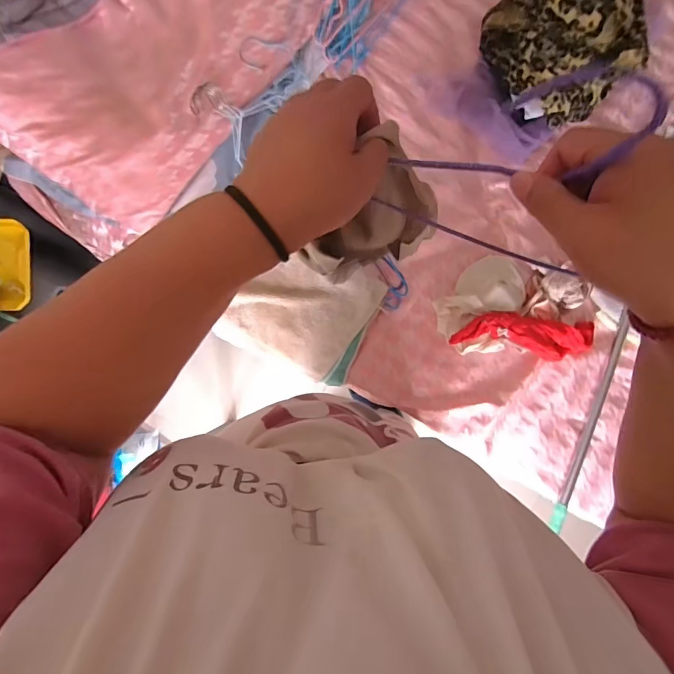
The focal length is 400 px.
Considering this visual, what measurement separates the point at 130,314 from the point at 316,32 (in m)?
0.86

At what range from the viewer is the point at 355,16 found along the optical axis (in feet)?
2.86

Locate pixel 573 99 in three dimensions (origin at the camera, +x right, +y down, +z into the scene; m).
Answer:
(0.464, -0.461, 0.758)

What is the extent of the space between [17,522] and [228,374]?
1.19m

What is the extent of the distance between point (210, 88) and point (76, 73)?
0.771ft

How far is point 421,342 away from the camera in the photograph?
85.5 cm

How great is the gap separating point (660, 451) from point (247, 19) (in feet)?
3.15

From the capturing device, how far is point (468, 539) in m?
0.21

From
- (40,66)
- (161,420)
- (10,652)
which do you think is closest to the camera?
(10,652)

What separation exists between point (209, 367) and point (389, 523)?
120.7cm

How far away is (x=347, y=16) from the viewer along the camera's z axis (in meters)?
0.85

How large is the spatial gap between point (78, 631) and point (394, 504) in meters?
0.15

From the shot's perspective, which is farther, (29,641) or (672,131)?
(672,131)

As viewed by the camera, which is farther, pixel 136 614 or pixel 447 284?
pixel 447 284

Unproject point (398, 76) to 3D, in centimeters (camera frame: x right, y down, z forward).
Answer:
(13.7, -56.0, 87.2)

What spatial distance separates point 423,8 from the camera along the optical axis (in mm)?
876

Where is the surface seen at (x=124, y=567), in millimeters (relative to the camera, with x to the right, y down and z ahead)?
(-90, 99, 175)

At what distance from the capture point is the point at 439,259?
87.5 cm

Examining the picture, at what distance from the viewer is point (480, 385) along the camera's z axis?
0.84m

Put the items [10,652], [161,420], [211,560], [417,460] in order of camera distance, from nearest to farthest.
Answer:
[10,652] < [211,560] < [417,460] < [161,420]

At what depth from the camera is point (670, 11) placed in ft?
2.70

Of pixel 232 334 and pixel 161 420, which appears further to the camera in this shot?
pixel 161 420

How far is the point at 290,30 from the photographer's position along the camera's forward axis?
0.82 metres
